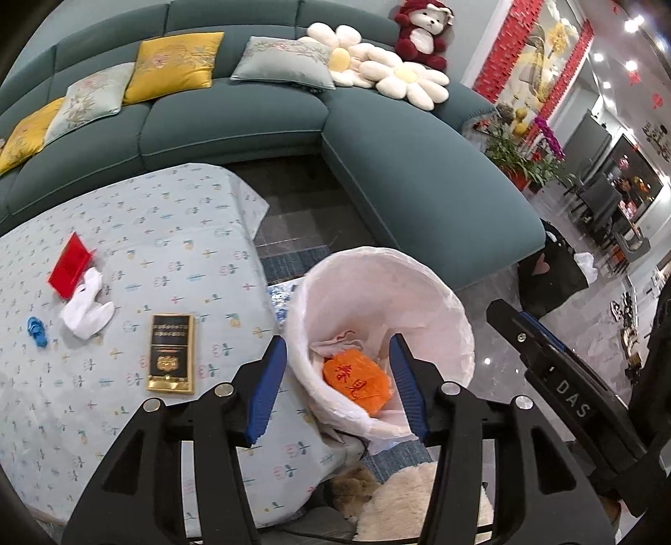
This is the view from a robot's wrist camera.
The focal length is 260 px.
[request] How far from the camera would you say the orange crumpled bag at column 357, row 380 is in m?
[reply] It's about 0.399 m away.
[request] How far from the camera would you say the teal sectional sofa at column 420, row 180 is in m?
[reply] It's about 0.640 m away.
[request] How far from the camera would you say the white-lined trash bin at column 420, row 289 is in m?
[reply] It's about 0.385 m away.
